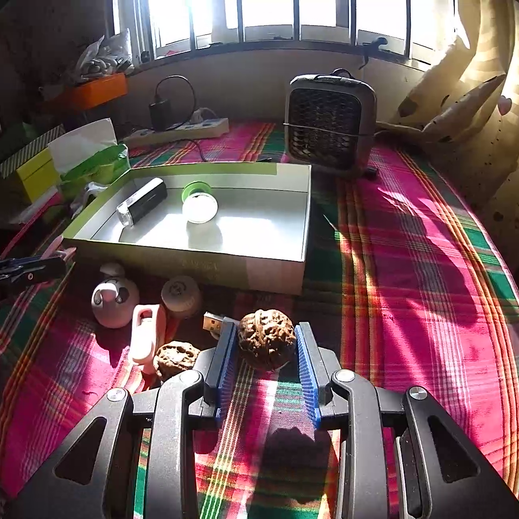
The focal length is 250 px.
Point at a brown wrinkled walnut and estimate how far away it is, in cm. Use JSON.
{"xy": [266, 332], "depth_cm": 10.6}
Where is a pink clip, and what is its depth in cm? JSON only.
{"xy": [149, 317], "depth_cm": 15.1}
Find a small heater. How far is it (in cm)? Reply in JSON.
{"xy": [330, 112], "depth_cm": 23.9}
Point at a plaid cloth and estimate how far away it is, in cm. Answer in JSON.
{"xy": [410, 292], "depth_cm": 17.2}
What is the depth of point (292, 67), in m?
0.446
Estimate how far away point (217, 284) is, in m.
0.186
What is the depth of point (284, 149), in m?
0.378
